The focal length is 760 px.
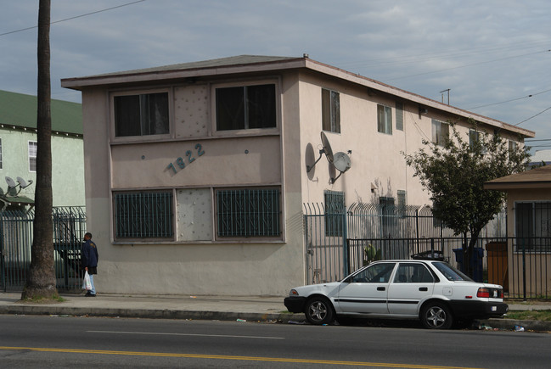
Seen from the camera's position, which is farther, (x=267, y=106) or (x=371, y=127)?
(x=371, y=127)

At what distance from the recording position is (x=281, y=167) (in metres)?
20.6

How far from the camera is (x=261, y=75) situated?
20781 mm

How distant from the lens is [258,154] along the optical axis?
2092cm

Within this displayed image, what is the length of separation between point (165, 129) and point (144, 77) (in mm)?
1586

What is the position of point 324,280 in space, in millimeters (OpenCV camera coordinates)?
(1340, 2611, 20797)

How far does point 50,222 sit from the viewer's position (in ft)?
64.4

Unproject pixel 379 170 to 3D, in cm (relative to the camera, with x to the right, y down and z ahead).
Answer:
(341, -45, 2519)

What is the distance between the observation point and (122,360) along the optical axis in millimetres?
10508

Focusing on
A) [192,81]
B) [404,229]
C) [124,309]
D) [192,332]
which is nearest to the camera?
[192,332]

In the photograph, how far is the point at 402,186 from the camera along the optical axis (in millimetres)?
26969

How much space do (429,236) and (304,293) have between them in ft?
42.0

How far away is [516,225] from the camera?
19609mm

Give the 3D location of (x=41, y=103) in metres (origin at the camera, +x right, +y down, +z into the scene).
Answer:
(-5.98, -2.06, 19.48)

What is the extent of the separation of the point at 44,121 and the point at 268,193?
6134mm

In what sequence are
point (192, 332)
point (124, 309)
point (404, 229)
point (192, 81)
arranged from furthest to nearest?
point (404, 229), point (192, 81), point (124, 309), point (192, 332)

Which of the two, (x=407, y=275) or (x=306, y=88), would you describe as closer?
(x=407, y=275)

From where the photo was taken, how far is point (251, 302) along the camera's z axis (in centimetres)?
1938

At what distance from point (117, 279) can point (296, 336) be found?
10521 millimetres

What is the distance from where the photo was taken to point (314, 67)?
20.3 metres

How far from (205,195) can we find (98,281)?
433cm

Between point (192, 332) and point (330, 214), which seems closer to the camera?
point (192, 332)

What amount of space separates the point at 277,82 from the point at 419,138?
9283mm
